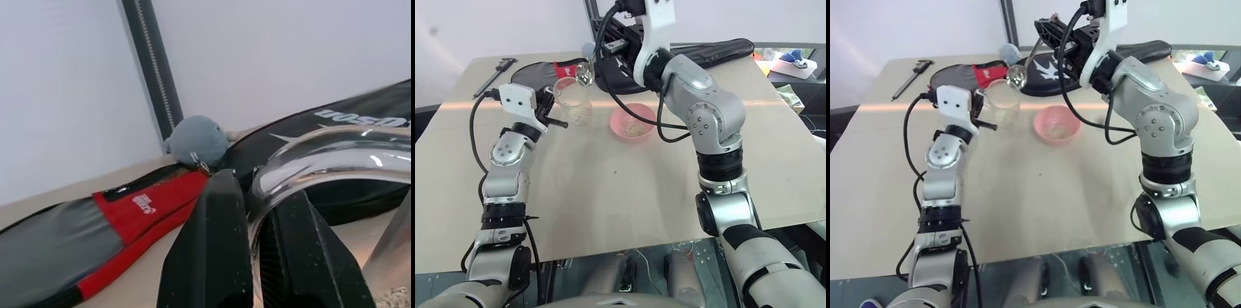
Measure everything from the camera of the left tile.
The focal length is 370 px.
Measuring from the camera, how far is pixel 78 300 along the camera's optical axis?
29.6 centimetres

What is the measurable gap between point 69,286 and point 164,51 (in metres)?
0.527

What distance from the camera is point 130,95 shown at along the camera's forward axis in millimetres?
743

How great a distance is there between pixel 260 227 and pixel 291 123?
1.409 ft

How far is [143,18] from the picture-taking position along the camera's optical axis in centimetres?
69.6

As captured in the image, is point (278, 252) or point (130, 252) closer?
point (278, 252)

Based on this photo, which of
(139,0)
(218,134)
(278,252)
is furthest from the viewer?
(139,0)

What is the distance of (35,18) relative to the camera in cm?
66.1

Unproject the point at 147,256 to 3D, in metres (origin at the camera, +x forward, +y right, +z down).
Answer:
(0.337, -0.054, 0.095)

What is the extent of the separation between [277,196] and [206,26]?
697 millimetres

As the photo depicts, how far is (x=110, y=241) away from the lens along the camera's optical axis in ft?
1.126

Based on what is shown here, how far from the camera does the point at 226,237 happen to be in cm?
6.5

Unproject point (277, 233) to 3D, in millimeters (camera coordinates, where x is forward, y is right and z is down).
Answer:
(67, 13, 15)

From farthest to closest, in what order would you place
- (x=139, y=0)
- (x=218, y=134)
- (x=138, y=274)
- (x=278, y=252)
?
(x=139, y=0) > (x=218, y=134) > (x=138, y=274) > (x=278, y=252)

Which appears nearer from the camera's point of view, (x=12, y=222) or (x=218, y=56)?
(x=12, y=222)

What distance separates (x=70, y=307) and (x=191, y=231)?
273 millimetres

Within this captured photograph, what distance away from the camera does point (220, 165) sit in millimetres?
427

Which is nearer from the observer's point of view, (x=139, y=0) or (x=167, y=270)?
(x=167, y=270)

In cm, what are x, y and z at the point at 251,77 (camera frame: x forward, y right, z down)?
(76.2, 9.6, -16.1)

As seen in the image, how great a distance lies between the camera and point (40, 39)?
671mm

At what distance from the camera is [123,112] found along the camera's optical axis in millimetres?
747

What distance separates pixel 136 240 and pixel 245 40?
0.530 metres

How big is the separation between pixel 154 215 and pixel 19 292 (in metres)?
0.134
